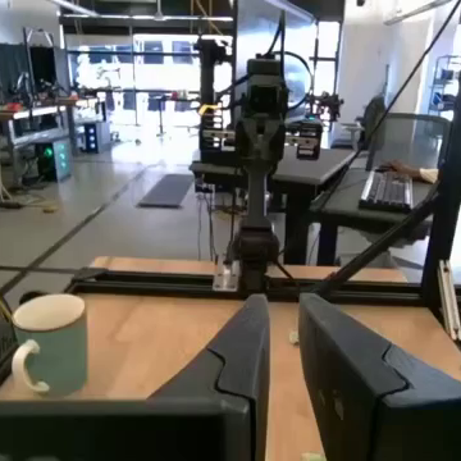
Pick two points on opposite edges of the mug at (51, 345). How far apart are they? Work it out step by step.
True size ≈ 8.4 cm
Edges: (19, 345), (86, 345)
Size in the image = 86 − 19 = 67 px
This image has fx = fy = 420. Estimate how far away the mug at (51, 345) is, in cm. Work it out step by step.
Distance = focal length × true size ÷ size in the image = 420 × 8.4 ÷ 67 = 52.7 cm
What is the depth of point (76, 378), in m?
0.576
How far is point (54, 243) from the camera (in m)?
3.199
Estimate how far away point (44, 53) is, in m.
4.592
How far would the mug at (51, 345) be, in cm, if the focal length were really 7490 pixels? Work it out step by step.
Distance = focal length × true size ÷ size in the image = 7490 × 8.4 ÷ 67 = 939.0 cm
